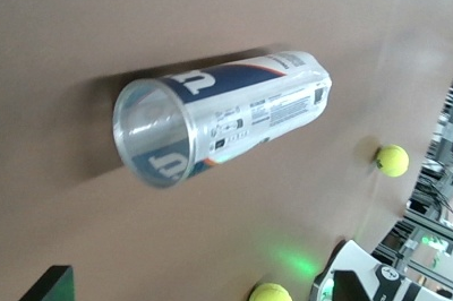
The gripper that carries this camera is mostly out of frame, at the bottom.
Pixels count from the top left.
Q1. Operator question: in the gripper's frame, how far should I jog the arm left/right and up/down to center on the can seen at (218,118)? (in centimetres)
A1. 0.1 centimetres right, then 5.7 centimetres up

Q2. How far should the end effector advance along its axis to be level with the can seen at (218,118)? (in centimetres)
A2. roughly 13.8 centimetres

